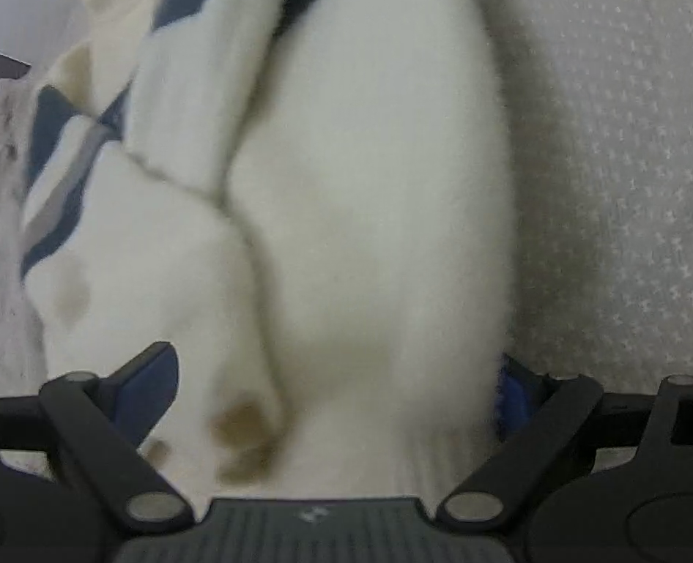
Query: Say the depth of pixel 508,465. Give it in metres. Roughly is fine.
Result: 0.07 m
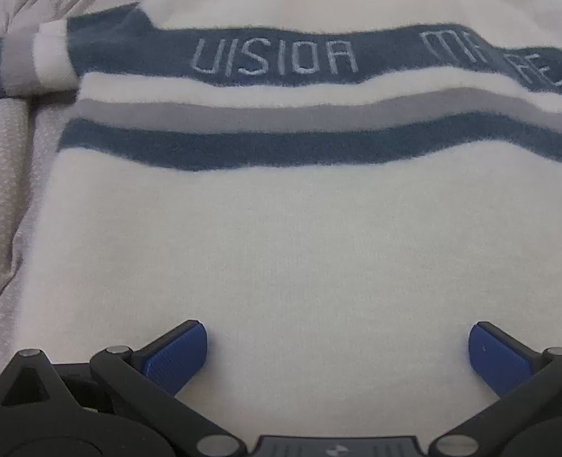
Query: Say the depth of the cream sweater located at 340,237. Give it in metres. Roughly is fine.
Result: 0.17 m
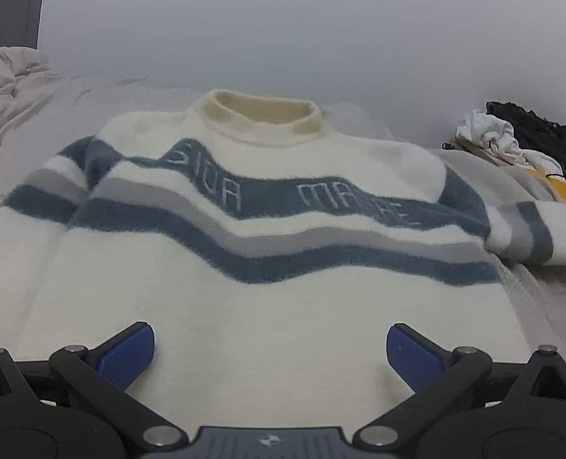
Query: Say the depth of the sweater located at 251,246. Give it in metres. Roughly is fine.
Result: 0.26 m
